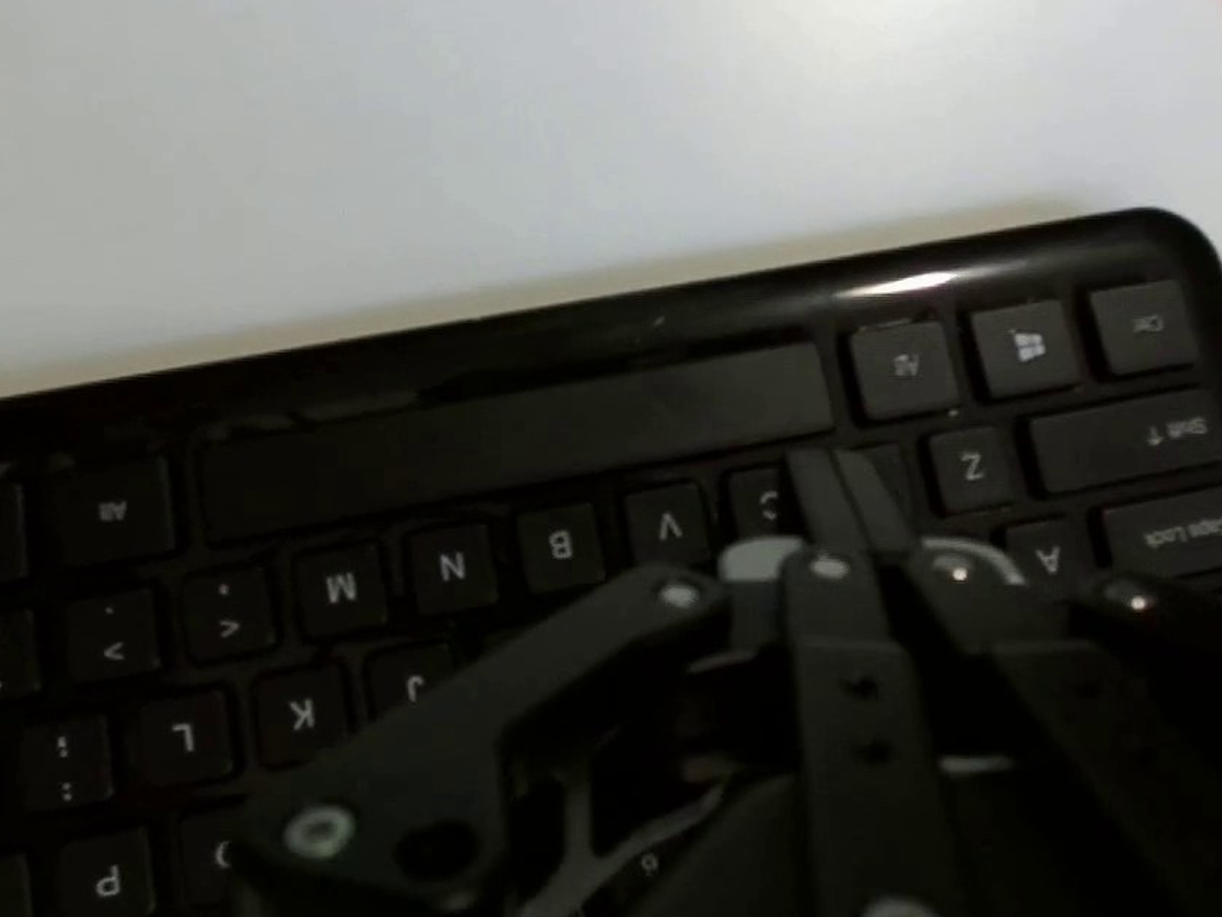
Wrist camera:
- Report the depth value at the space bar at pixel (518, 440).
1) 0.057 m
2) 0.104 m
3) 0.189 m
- 3
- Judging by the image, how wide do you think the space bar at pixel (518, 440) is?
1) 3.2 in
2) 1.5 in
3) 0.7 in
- 3
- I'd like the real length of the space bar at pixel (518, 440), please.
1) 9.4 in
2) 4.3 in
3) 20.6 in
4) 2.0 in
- 2
